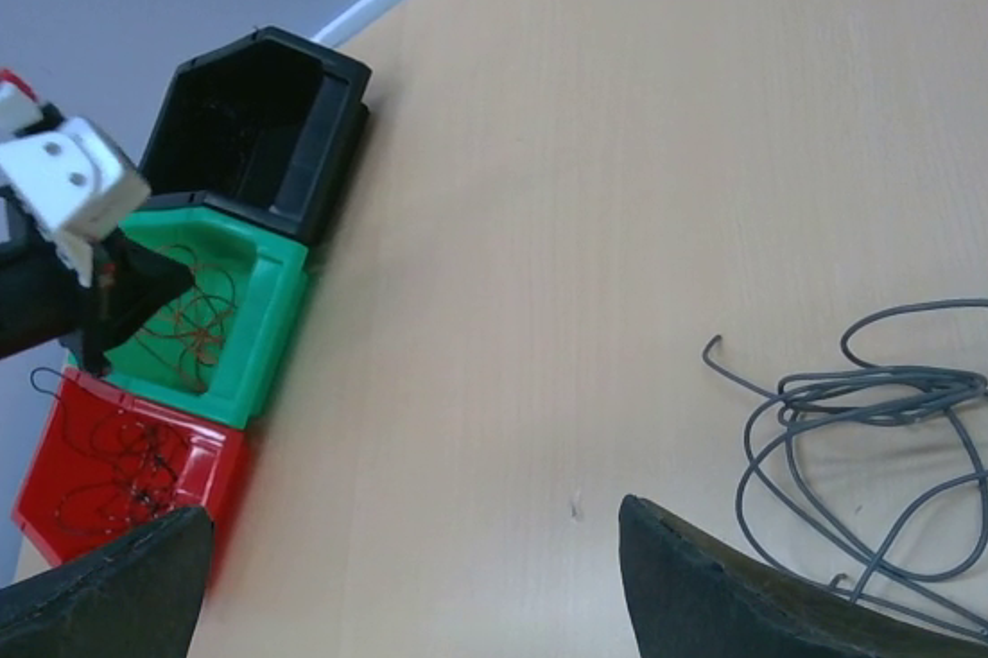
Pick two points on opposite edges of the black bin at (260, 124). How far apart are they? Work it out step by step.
Actual span ≈ 11.7 cm
Edge pixels: (228, 213), (291, 35)
Span in pixels = sqrt((291 - 228)^2 + (213 - 35)^2) = 189 px
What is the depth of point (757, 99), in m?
0.279
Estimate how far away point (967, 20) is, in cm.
23.4
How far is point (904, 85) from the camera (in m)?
0.242
